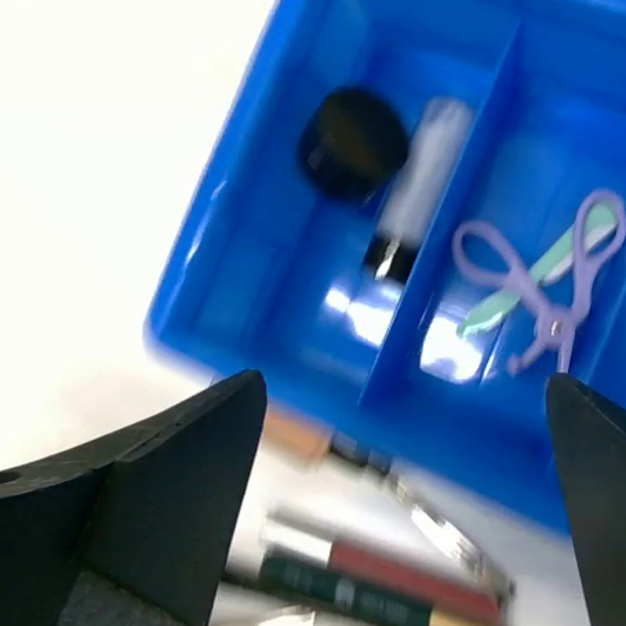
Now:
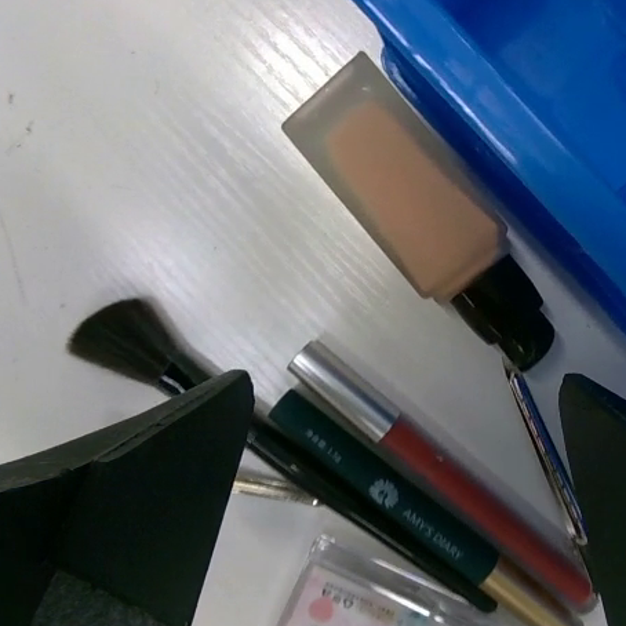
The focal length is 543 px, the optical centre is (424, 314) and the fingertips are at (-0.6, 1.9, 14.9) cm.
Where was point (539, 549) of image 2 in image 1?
[457, 592]
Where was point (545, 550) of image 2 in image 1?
[459, 591]
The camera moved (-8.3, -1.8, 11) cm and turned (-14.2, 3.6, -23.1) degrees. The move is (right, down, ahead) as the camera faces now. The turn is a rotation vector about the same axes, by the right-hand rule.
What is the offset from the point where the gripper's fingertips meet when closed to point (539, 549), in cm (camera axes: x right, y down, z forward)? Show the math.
Same point in image 1: (457, 592)
Lens distortion: small
With the camera's turn undone = (457, 592) rotated by (14.2, -3.6, 23.1) degrees = (345, 427)
Disparity in x = 345 − 539 = -194 px
Pixels from centre = 345 − 424 = -79 px
Depth = (focal length × move right − pixels from centre × move ahead) / disparity = (543 × (-8.3) − (-79) × 11) / (-194) = (-4506.9 − (-869)) / (-194) = -3637.9 / (-194) = 18.8 cm
Right of the camera = (x − centre x) × depth / focal length = (539 − 424) × 18.8 / 543 = 4.0 cm
Down from the camera = (y − centre y) × depth / focal length = (549 − 314) × 18.8 / 543 = 8.1 cm
Offset = (right, down, depth) − fingertips = (4.0, 8.1, 18.8) − (-0.6, 1.9, 14.9) = (4.6, 6.2, 3.9) cm
Between the fingers? no
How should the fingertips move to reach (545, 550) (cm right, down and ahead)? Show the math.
Same point in image 1: (459, 591)
Lens distortion: small
With the camera's turn undone = (459, 591) rotated by (14.2, -3.6, 23.1) degrees = (347, 427)
Disparity in x = 347 − 545 = -198 px
Pixels from centre = 347 − 424 = -77 px
Depth = (focal length × move right − pixels from centre × move ahead) / disparity = (543 × (-8.3) − (-77) × 11) / (-198) = (-4506.9 − (-847)) / (-198) = -3659.9 / (-198) = 18.5 cm
Right of the camera = (x − centre x) × depth / focal length = (545 − 424) × 18.5 / 543 = 4.1 cm
Down from the camera = (y − centre y) × depth / focal length = (550 − 314) × 18.5 / 543 = 8.0 cm
Offset = (right, down, depth) − fingertips = (4.1, 8.0, 18.5) − (-0.6, 1.9, 14.9) = (4.7, 6.1, 3.6) cm
Between the fingers? no
